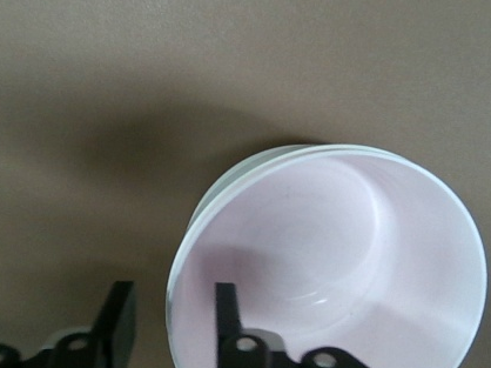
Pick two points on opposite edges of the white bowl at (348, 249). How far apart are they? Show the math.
Actual size ≈ 11.3 cm
Opposite edges: (169, 279), (485, 272)
Size in the image = √((485 − 169)² + (279 − 272)²) = 316 px
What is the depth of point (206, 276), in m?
0.19
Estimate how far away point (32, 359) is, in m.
0.12
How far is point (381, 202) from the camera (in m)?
0.19
